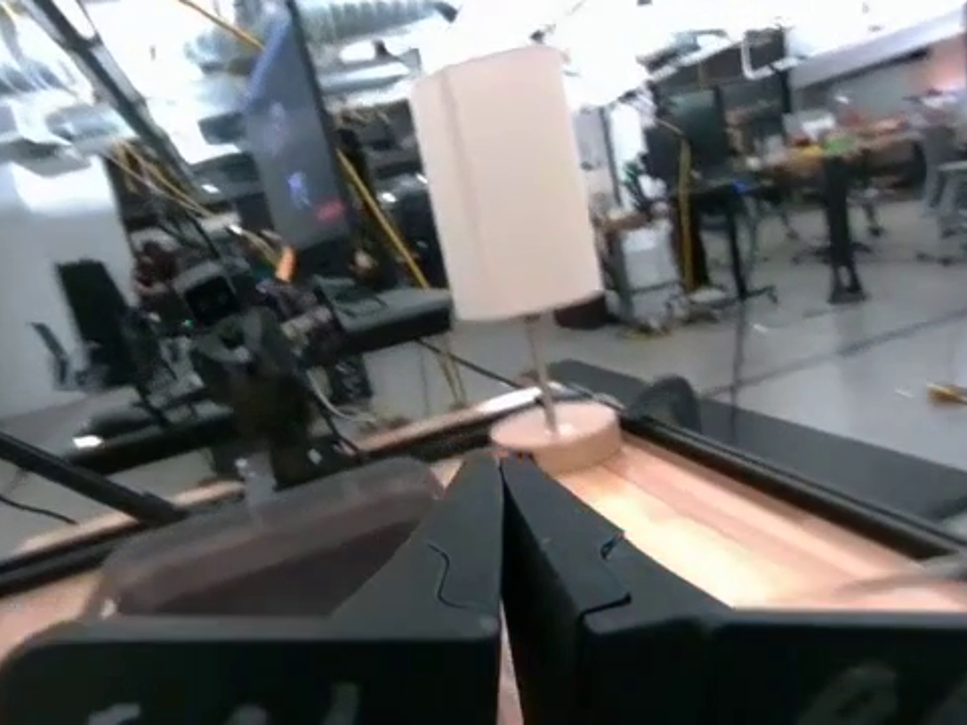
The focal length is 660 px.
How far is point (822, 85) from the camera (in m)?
4.369
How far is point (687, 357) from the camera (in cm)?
354.4
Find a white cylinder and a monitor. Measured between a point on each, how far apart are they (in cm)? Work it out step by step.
White cylinder: pixel (490, 103), depth ≈ 58.9 cm
Monitor: pixel (285, 113), depth ≈ 119.0 cm
Difference across the image ≈ 39.6 cm
Depth difference = 119.0 - 58.9 = 60.1 cm
Straight-line distance = √(difference across the image² + depth difference²) = √(39.6² + 60.1²) = 72.0 cm
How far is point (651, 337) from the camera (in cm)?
420.6
